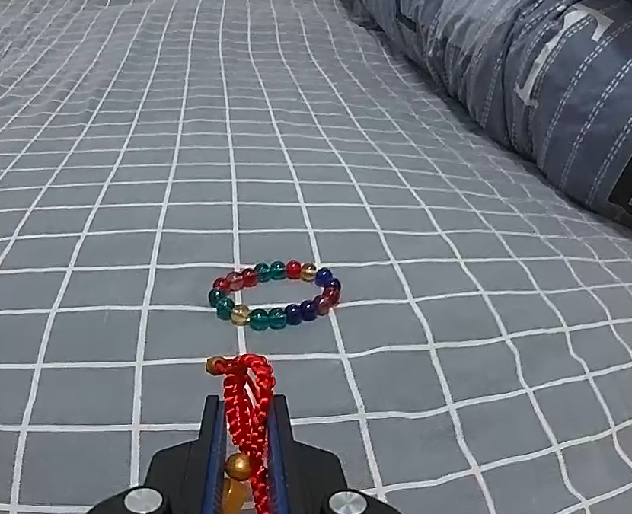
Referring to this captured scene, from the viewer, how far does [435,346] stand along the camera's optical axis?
9.63 inches

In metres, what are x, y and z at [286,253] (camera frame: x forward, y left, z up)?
(0.293, 0.018, 0.002)

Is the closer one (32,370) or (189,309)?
(32,370)

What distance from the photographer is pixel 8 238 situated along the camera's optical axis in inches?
10.30

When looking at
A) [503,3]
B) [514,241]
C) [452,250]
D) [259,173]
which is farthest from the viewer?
[503,3]

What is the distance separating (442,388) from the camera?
0.736 feet

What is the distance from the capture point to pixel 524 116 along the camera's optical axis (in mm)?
502

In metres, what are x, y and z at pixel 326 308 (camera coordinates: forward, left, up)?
(0.253, -0.006, -0.028)

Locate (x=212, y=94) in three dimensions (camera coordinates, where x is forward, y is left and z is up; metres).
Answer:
(0.548, 0.123, 0.204)

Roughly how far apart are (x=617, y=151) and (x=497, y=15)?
239 millimetres

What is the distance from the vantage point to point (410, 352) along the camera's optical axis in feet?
0.787

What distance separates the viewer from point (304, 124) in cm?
50.3

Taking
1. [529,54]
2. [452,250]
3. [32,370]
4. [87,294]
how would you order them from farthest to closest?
[529,54] > [452,250] > [87,294] > [32,370]

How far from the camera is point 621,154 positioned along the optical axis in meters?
0.379

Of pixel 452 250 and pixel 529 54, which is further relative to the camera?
pixel 529 54

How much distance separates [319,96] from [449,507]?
52.3cm

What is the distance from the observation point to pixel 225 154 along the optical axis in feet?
1.347

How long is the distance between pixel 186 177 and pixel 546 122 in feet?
1.262

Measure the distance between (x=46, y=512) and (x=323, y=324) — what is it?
0.163 meters

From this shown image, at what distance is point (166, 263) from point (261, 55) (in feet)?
1.794

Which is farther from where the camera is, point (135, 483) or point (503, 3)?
point (503, 3)

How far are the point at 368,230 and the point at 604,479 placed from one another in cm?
22.3

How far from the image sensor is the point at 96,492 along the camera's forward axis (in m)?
0.150
